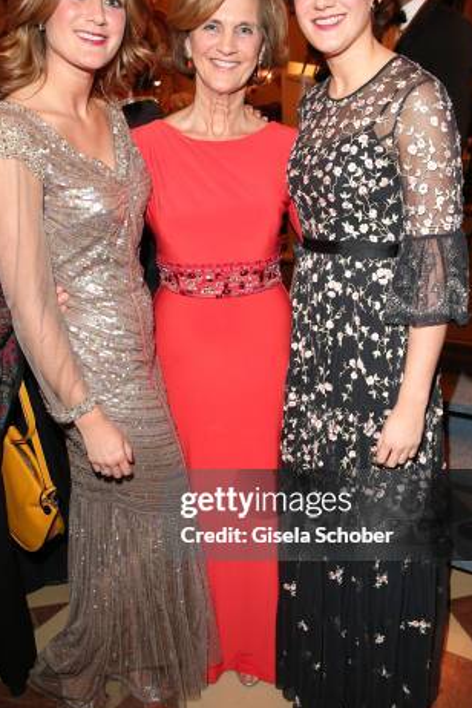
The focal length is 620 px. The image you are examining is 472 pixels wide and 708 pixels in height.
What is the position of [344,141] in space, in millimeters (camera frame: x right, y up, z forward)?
(248, 486, 1435)

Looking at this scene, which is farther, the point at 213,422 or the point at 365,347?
the point at 213,422

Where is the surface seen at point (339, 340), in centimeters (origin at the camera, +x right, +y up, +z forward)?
(26, 3, 157)

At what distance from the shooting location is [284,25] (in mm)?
1810

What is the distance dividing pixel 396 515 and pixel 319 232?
0.74 metres

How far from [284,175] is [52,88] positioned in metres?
0.66

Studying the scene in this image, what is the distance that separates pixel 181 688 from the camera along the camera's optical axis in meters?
1.99

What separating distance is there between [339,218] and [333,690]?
130cm

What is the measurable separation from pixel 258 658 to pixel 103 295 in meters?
1.33

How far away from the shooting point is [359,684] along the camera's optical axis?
1711 mm

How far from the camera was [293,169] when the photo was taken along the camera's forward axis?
161cm

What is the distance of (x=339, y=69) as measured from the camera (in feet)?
4.98

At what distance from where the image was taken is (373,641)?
168 cm

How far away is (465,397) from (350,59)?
9.26 feet

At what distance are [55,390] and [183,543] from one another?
2.20 ft

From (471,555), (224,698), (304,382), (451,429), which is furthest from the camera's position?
(451,429)

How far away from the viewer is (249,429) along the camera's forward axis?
192 cm

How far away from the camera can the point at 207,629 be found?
6.64 feet

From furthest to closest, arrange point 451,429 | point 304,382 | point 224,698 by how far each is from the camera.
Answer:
point 451,429
point 224,698
point 304,382

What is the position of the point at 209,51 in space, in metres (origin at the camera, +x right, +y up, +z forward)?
(-0.08, 0.85, 1.76)

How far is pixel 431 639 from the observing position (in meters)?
1.67

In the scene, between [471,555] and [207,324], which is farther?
[471,555]

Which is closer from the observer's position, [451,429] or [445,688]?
[445,688]
